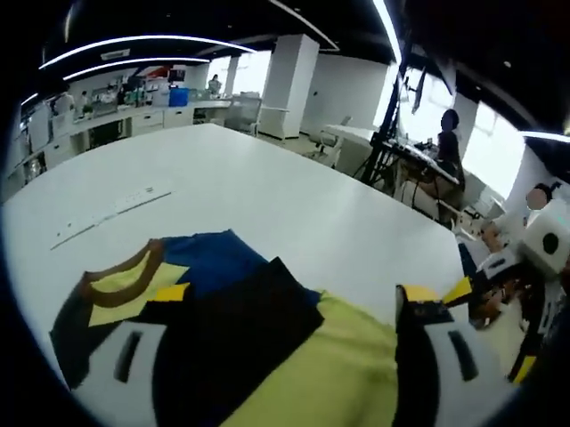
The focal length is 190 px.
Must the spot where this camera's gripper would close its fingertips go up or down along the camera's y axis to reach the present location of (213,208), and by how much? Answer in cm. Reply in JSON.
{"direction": "up", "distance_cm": 5.3}

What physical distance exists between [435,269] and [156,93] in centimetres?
324.8

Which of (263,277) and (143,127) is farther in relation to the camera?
(143,127)

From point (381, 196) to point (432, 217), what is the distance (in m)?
1.230

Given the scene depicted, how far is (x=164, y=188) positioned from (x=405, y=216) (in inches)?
22.08

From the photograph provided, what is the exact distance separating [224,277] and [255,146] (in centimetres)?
53.8

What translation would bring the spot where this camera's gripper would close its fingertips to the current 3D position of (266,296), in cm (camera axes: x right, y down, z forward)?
(-2.4, 3.7, 5.2)

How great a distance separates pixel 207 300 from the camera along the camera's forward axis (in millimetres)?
158

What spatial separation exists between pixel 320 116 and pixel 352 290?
16.460ft

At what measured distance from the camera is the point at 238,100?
7.365ft

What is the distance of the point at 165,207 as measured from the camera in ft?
0.872

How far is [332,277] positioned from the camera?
0.228m

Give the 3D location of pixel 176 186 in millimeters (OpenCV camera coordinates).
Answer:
(-234, -48, 325)

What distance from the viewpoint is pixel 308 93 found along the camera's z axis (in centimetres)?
435.7

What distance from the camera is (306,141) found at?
4.335 meters

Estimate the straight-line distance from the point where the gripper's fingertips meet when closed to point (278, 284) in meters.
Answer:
0.072

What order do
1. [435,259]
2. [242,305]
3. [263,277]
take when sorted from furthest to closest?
[435,259] > [263,277] > [242,305]

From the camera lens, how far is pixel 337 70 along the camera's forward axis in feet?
12.259

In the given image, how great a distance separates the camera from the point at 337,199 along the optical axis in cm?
41.2

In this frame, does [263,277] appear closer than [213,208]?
Yes

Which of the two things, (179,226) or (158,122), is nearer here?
(179,226)

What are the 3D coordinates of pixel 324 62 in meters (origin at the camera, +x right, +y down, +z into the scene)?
(0.821, -3.875, 3.775)

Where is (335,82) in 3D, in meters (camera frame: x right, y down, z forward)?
(1.065, -3.250, 3.894)

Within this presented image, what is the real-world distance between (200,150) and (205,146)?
0.164 ft

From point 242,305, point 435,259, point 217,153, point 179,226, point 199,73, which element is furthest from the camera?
point 199,73

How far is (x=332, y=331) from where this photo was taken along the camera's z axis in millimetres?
162

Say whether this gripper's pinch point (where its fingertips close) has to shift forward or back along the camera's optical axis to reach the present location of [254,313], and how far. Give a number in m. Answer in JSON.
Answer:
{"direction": "forward", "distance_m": 0.035}
